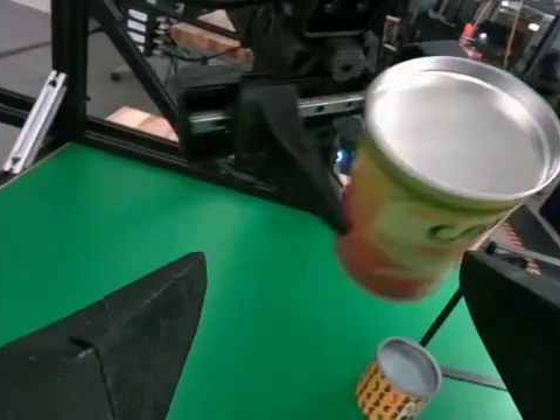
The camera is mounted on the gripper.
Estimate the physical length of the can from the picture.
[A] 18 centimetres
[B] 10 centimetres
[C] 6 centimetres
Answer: [B] 10 centimetres
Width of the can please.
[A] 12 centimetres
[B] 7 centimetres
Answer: [B] 7 centimetres
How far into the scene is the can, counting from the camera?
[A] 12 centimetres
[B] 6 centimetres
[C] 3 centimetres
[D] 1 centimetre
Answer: [A] 12 centimetres
